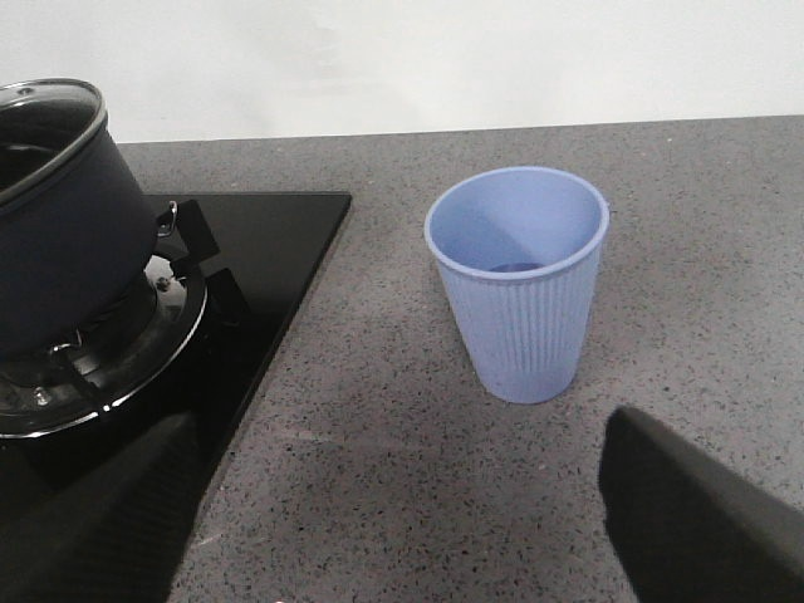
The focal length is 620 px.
The metal-rimmed lid right of the gripper?

no

How far is it, along the gripper's heading, from the fingertips to the metal-rimmed lid? Tell me briefly.

Roughly 10.7 inches.

Approach-axis distance from fingertips to the pot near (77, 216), please. Tell me briefly.

Estimated 8.6 inches.

How far laterally do the gripper fingers have to travel to be aligned with the pot? Tell me briefly.

About 6.8 inches left, I think.

